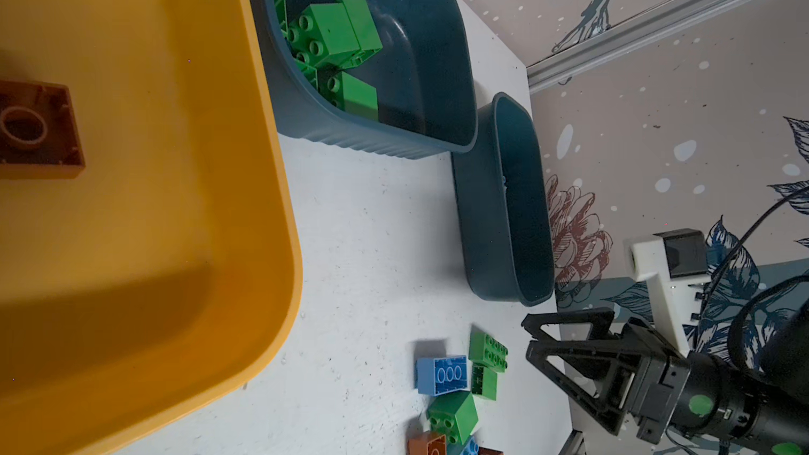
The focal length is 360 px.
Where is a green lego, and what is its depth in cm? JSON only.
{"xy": [451, 411], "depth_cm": 34.7}
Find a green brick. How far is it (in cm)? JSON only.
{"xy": [490, 353], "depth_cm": 43.2}
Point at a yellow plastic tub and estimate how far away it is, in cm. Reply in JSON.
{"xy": [73, 317], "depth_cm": 16.0}
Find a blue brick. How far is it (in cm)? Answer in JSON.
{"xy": [440, 373], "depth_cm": 35.3}
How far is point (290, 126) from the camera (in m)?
0.24
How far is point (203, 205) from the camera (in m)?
0.21
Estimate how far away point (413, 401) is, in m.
0.35
